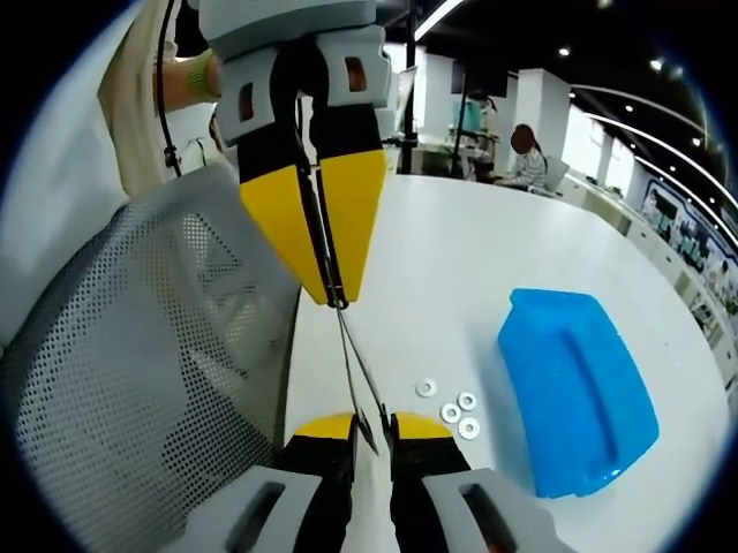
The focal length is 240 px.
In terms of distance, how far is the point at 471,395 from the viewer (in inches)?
6.45

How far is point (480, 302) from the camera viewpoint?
24.5cm

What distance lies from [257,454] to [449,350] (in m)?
0.180

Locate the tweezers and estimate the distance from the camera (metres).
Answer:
(348, 356), 0.190 metres

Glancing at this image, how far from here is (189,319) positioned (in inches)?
5.53

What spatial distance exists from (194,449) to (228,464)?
28 mm

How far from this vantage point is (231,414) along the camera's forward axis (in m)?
0.143

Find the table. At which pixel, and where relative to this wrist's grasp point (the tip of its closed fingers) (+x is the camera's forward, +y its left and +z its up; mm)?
[462, 265], offset (170, -112, 98)

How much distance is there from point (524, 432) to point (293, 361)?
0.630ft

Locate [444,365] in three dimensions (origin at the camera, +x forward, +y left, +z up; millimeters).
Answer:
(186, -59, -59)

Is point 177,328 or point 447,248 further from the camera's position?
point 447,248

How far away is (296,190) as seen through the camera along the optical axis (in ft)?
0.219

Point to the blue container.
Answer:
(577, 391)

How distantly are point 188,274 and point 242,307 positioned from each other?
58mm

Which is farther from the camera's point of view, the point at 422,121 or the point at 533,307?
the point at 422,121

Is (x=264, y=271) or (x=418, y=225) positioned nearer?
(x=264, y=271)

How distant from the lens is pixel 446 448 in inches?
2.73

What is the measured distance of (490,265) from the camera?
0.989 feet

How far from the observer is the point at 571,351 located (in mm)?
186

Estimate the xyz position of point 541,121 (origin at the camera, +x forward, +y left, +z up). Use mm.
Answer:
(2296, -2565, 2624)
